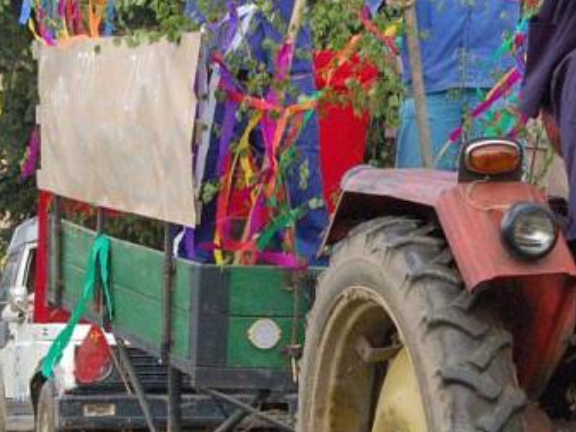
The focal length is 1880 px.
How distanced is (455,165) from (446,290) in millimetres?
2792

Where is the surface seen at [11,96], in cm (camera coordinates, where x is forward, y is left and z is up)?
(1953, 282, 122)

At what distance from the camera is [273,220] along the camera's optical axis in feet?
24.1

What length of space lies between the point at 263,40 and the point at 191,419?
2.39 metres

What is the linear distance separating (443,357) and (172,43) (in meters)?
3.01

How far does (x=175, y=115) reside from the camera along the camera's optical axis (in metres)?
7.08

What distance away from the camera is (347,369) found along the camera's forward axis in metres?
5.28

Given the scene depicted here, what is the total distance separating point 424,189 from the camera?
15.8ft

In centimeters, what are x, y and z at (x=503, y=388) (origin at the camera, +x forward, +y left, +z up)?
(432, -49, -40)

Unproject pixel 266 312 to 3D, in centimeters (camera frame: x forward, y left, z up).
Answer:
(720, 8, -37)

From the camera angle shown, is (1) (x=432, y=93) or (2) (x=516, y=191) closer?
(2) (x=516, y=191)

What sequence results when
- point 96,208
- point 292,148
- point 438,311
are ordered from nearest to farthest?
point 438,311
point 292,148
point 96,208

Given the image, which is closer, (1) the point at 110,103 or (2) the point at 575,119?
(2) the point at 575,119

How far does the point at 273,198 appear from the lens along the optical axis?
7233 mm

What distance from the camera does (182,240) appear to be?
7.71m

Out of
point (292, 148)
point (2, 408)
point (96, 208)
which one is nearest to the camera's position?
point (292, 148)

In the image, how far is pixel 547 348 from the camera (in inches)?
178

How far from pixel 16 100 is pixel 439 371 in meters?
15.7

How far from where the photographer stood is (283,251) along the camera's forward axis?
750 cm

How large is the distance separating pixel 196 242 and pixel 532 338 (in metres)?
3.23

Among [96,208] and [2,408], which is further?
[2,408]

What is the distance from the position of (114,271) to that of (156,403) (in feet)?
4.29

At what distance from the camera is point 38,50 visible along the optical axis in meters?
8.75
